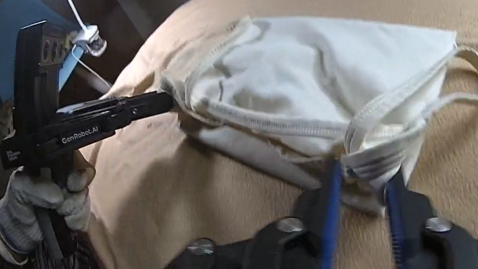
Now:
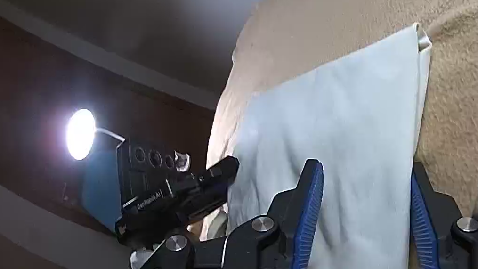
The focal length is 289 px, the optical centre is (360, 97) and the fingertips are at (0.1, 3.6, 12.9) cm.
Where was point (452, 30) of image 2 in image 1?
[470, 48]
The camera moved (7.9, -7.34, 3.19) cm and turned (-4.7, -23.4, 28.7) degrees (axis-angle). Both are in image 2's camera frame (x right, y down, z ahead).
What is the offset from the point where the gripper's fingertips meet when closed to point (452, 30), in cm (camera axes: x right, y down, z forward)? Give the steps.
Match in image 1: (470, 48)
Lens distortion: small
Corrected for the turn = (470, 48) rotated by (4.7, 23.4, -28.7) degrees = (579, -89)
Disparity in x = 579 - 452 = 127 px
Pixels from centre = 579 - 360 = 219 px
Depth = (focal length × move right - pixels from centre × move ahead) / disparity = (289 × 7.9 - 219 × 3.19) / 127 = (2283.1 - 698.61) / 127 = 1584.49 / 127 = 12.5 cm
Right of the camera ≈ 4.2 cm
Down from the camera ≈ -3.0 cm
Offset = (right, down, depth) - fingertips = (4.2, -3.0, 12.5) - (0.1, 3.6, 12.9) = (4.1, -6.6, -0.4) cm
Is that point where the fingertips would close? no
